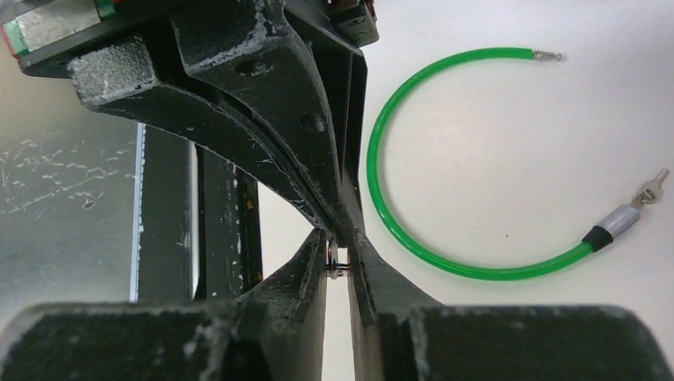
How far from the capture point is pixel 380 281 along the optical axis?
0.09 m

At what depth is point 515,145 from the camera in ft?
1.44

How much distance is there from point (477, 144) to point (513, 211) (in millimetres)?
86

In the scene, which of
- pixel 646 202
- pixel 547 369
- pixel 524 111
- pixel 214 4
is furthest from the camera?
pixel 524 111

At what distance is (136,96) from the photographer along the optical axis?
8.2cm

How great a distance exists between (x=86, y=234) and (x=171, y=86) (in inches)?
18.44

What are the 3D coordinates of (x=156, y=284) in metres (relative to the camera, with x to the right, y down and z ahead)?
(-0.200, 0.104, 0.429)

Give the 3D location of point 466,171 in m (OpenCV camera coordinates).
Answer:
(0.145, -0.021, 0.436)

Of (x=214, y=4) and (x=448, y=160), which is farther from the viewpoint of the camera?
(x=448, y=160)

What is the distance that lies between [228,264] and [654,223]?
0.45m

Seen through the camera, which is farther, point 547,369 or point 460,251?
point 460,251

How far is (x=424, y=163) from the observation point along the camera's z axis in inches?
17.57

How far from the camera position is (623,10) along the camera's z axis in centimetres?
48.4

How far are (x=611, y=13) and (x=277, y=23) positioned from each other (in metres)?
0.58

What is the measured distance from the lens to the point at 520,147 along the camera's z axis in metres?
0.44

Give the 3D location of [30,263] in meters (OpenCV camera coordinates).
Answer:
(-0.364, 0.087, 0.458)

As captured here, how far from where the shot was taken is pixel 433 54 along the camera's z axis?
1.626ft

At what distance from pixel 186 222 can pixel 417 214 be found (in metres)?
0.26

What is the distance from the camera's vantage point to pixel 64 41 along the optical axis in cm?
7.8

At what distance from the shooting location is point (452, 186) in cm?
43.2

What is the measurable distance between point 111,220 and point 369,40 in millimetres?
433

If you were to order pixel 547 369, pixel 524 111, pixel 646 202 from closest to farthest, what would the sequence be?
pixel 547 369 < pixel 646 202 < pixel 524 111

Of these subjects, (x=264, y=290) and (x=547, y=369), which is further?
(x=264, y=290)
